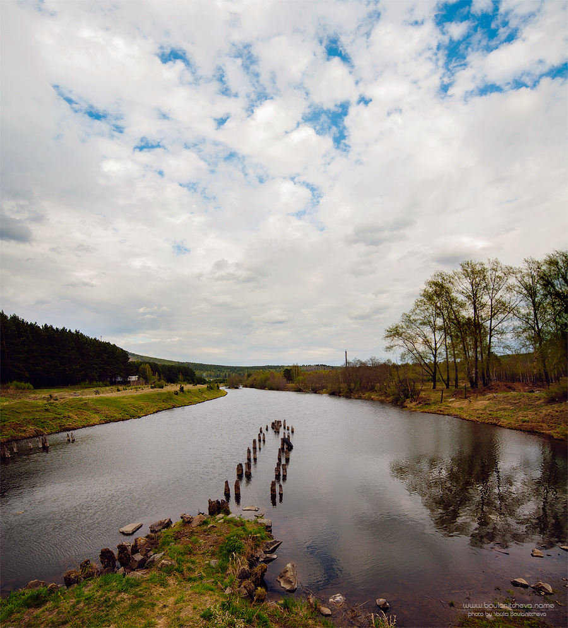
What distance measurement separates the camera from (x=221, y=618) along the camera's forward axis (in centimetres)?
800

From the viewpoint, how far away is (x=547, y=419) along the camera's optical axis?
1195 inches

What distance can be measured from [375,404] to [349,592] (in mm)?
56130

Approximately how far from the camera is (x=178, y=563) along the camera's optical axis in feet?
36.2

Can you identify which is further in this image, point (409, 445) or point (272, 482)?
point (409, 445)

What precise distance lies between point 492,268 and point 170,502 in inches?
2011

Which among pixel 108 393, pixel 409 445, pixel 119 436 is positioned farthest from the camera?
pixel 108 393

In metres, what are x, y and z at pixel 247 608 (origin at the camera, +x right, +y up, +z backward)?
(-1.05, -8.49, -8.67)

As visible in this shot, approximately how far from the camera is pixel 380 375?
76312 millimetres

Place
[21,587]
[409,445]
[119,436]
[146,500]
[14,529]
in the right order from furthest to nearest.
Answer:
[119,436] → [409,445] → [146,500] → [14,529] → [21,587]

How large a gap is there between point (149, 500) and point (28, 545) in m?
5.91

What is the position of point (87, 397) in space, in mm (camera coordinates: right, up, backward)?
(-34233, -14616, -52406)

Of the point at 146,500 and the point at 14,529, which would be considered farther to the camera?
the point at 146,500

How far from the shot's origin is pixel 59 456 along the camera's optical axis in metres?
28.5

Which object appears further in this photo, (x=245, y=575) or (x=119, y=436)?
(x=119, y=436)

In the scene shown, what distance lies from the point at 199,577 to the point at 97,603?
3085 millimetres

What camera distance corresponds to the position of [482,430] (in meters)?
33.2

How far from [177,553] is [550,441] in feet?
106

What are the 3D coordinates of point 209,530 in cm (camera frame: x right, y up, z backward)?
(-347, -1005, -1398)

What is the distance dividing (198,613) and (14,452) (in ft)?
109

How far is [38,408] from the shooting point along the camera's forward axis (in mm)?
41031

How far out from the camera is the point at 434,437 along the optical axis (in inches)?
1254

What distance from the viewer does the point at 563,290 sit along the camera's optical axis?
3209 cm
